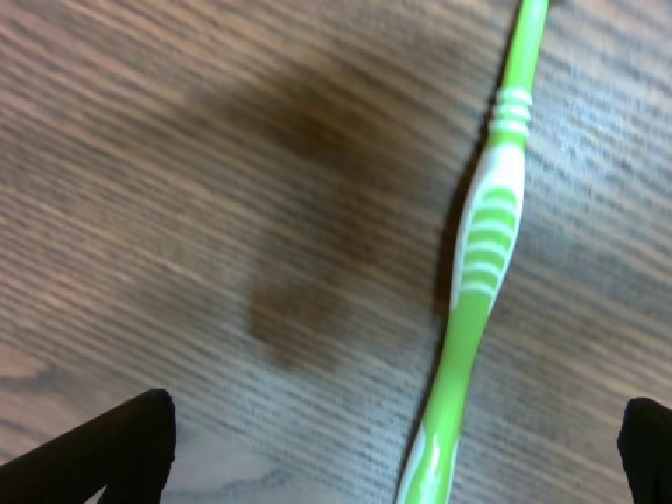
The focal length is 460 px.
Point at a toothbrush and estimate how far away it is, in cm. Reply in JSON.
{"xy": [492, 210], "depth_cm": 10.2}
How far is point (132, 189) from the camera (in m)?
0.118
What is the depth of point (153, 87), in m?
0.113
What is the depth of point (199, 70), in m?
0.112
